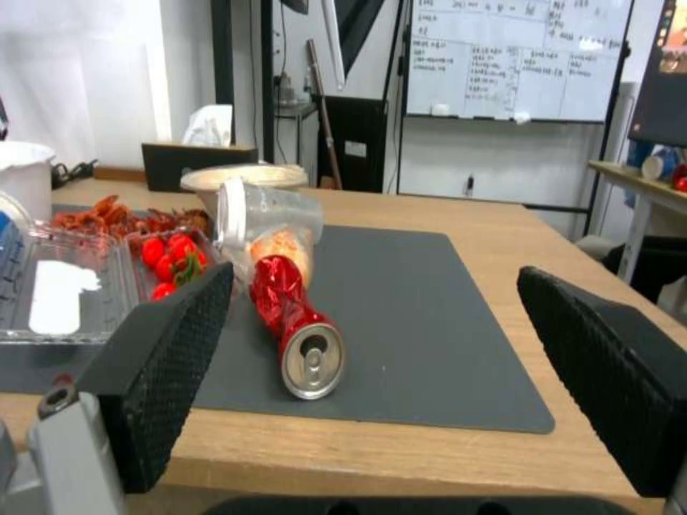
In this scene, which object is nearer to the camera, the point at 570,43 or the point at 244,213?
the point at 244,213

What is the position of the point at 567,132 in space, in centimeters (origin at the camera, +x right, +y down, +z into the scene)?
(179.5, -76.0, 278.5)

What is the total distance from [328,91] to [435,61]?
804 mm

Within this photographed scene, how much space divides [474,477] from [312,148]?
2610mm

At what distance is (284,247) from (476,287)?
26.8 centimetres

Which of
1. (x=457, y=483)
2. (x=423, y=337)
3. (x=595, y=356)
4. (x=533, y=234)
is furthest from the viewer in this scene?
(x=533, y=234)

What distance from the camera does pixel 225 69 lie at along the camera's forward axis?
0.896 metres

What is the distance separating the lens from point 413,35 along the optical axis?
7.688 feet

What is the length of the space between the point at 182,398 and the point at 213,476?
0.628ft

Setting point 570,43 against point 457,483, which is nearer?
point 457,483

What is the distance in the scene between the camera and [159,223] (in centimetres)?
52.5

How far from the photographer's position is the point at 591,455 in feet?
0.871

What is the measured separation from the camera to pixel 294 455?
25.1cm

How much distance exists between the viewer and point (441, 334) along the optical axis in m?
0.388

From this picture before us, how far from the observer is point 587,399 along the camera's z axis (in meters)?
0.091

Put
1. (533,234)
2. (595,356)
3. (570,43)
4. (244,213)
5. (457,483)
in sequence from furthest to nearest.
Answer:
(570,43) → (533,234) → (244,213) → (457,483) → (595,356)

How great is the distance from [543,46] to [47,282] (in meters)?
2.819

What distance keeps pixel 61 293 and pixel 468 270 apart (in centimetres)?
50.5

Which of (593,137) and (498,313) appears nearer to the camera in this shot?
(498,313)

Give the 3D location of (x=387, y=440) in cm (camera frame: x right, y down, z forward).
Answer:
(3.3, 10.6, 26.9)

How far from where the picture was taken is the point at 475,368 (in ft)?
1.129

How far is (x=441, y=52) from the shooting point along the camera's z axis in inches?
93.37

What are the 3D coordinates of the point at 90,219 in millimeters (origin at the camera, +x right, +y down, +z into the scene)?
(-381, -44, 518)
